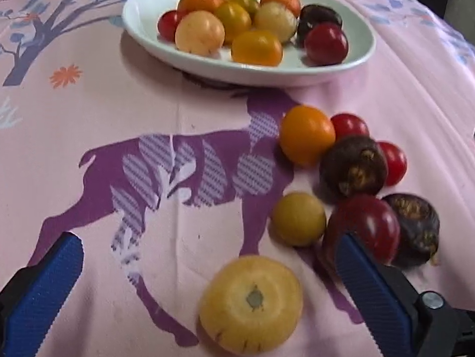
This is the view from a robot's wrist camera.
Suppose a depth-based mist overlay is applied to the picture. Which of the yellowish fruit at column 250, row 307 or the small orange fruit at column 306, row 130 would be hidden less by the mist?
the yellowish fruit

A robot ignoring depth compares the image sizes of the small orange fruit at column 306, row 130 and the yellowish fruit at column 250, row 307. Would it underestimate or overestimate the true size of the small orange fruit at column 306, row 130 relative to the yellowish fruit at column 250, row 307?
underestimate

